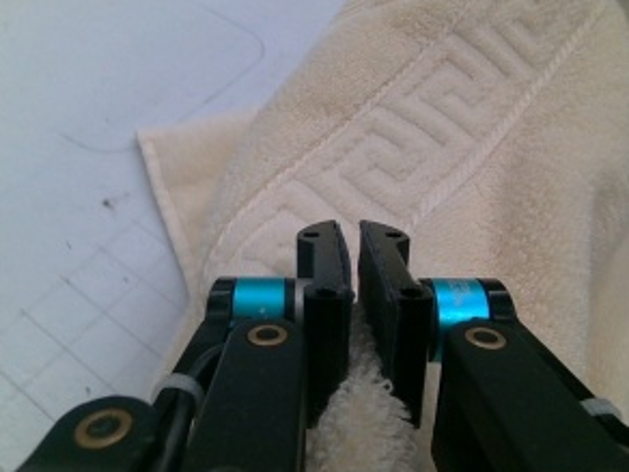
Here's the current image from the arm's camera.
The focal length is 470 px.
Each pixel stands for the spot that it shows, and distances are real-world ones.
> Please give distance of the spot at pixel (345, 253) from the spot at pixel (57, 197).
17.1 centimeters
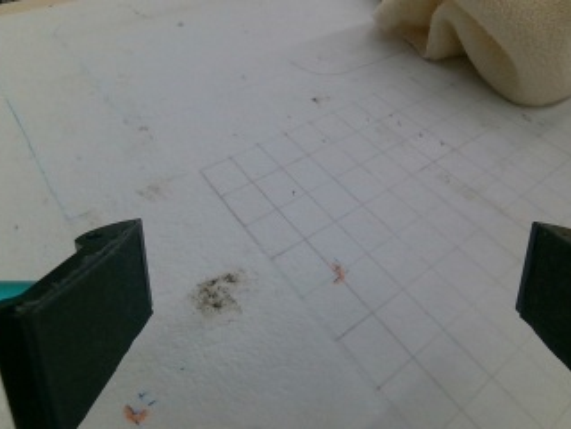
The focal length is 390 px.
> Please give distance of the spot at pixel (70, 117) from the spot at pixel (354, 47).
21.9 centimeters
